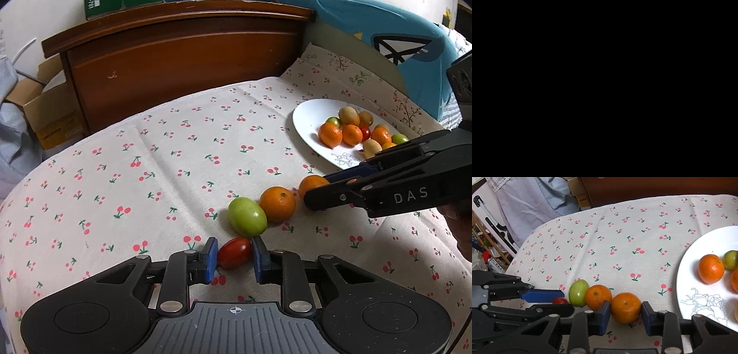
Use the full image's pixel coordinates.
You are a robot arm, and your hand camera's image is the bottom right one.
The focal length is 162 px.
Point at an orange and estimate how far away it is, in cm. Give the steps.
Position in the image: (625, 307)
Edge pixels: (625, 292), (625, 323)
Size in the image = 323 - 292 = 31 px
Physical size ≈ 2.8 cm
Depth = focal length × physical size / size in the image = 162 × 2.8 / 31 = 14.6 cm
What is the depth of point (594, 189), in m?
0.377
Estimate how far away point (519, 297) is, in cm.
17.7
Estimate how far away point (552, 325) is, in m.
0.076
